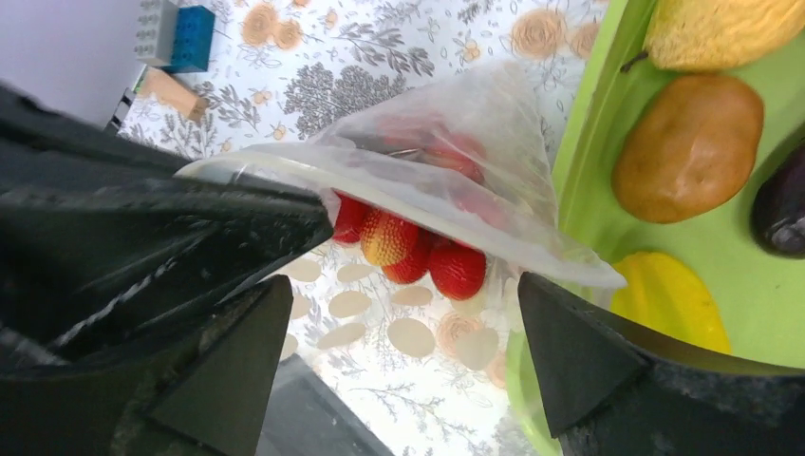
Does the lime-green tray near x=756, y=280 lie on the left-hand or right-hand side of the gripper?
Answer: Right
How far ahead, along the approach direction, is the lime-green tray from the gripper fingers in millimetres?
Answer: 55 mm
